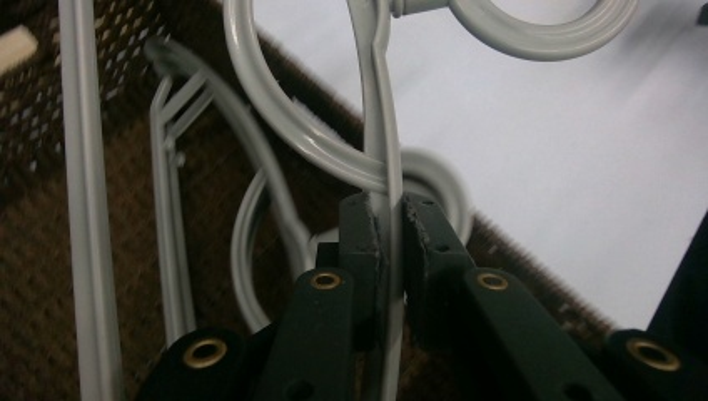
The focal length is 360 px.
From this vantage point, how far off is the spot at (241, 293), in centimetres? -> Around 26.0 centimetres.
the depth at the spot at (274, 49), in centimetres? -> Around 20.1 centimetres.
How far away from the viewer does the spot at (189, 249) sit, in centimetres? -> Around 26.8 centimetres.
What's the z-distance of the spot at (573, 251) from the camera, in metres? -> Around 0.308 metres.
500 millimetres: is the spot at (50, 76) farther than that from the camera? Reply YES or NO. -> NO.
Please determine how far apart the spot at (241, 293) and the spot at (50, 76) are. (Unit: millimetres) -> Around 203 millimetres.
